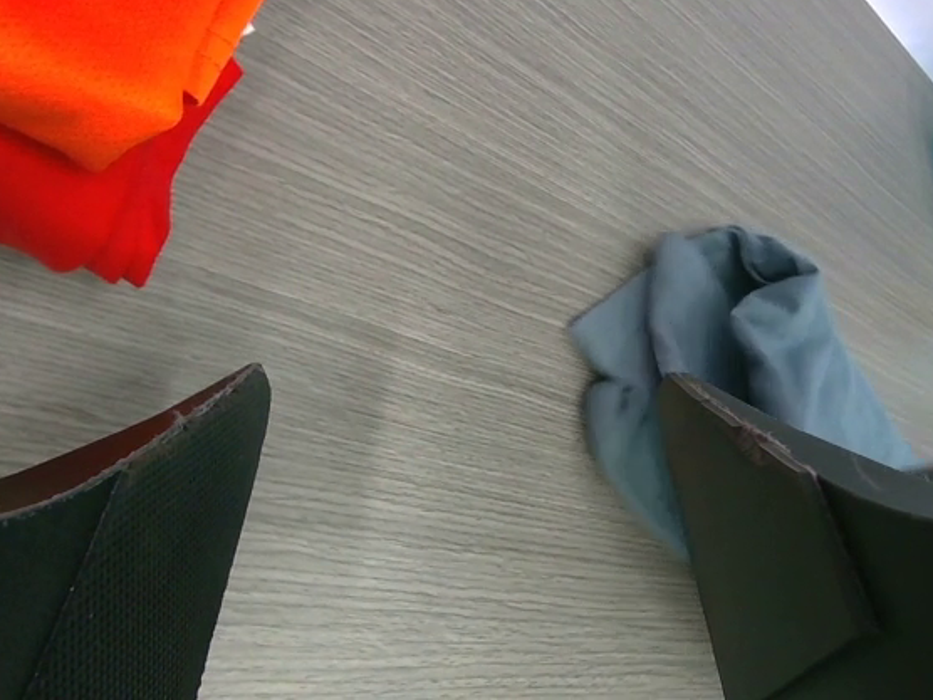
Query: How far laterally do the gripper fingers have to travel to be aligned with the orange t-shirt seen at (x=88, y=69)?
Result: 63 mm to the left
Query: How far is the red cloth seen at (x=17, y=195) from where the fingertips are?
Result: roughly 97 mm
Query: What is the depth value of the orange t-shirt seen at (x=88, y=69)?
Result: roughly 109 mm
